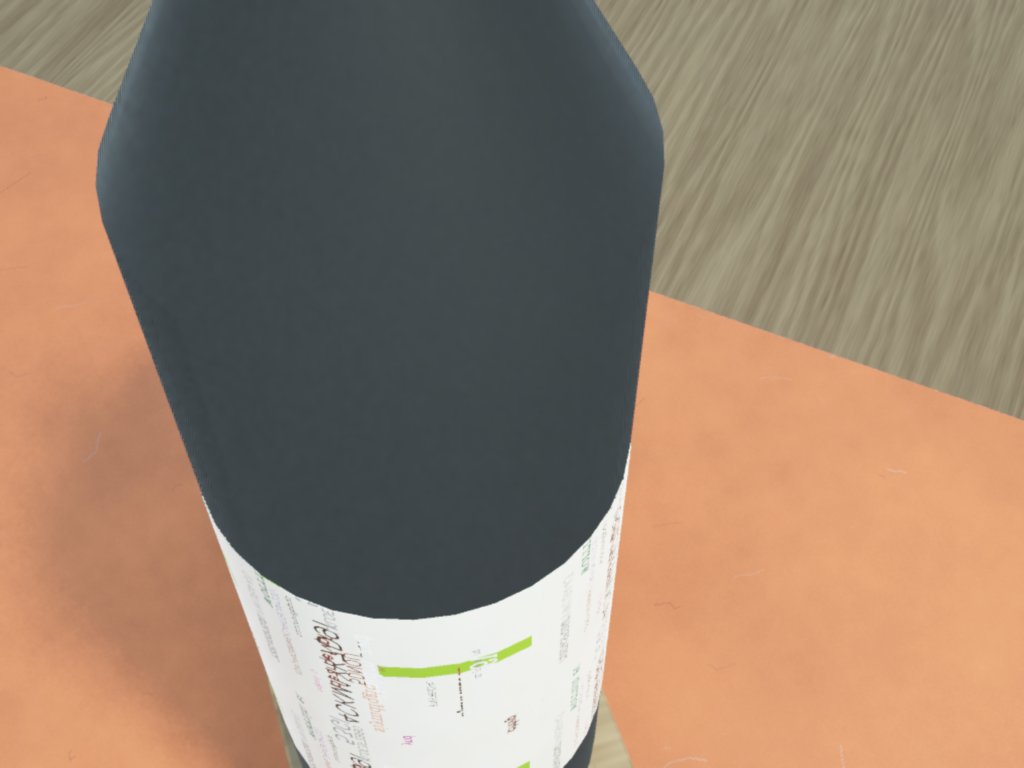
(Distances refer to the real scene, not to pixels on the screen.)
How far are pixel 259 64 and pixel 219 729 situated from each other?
342 mm

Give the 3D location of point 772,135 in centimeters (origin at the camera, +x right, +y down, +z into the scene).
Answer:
(38.0, -36.3, 194.9)

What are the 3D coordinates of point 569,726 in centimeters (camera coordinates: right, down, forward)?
(1.4, 8.4, 32.7)

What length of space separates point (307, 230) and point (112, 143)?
0.136ft

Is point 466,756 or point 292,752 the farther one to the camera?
point 292,752

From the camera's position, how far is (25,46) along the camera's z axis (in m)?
2.072

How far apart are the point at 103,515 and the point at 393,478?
1.109 ft

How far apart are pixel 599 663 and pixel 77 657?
0.234 m

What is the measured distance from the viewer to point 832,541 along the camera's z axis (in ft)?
1.653

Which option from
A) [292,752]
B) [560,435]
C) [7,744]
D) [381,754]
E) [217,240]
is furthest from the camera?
[7,744]

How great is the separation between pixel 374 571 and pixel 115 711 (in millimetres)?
274

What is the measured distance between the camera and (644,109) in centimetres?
20.3

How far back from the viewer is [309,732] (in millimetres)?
316

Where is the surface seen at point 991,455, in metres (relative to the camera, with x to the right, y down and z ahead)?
(0.189, 0.028, 0.526)

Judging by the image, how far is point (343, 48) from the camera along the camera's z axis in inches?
6.44

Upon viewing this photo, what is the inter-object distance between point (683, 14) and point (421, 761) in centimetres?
195.0

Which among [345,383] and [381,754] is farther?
[381,754]

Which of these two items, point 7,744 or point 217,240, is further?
point 7,744

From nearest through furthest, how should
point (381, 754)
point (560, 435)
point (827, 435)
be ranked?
point (560, 435) → point (381, 754) → point (827, 435)

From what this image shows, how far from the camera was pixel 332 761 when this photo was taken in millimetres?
322

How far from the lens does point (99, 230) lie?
599mm

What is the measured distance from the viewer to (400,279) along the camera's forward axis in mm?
177

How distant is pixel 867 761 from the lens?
1.488ft
